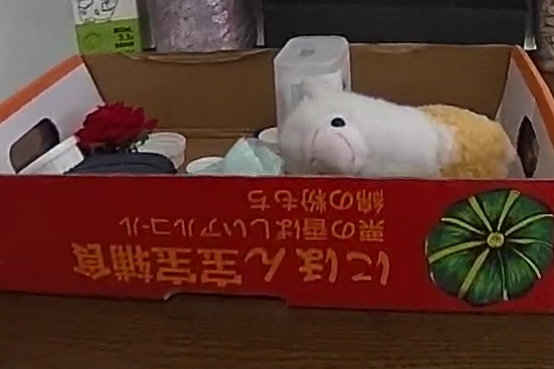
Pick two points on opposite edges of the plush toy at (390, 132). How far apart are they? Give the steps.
Real size ≈ 11.8 cm
Edges: (280, 128), (508, 137)
Size in pixels = √((508 − 280)² + (137 − 128)²) = 228 px
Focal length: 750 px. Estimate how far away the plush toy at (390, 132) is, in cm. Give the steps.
Distance = focal length × real size ÷ size in pixels = 750 × 11.8 ÷ 228 = 38.8 cm
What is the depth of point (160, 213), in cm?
34.2
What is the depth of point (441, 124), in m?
0.368
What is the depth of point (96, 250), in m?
0.360
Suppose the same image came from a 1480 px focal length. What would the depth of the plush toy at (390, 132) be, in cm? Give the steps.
Distance = focal length × real size ÷ size in pixels = 1480 × 11.8 ÷ 228 = 76.6 cm
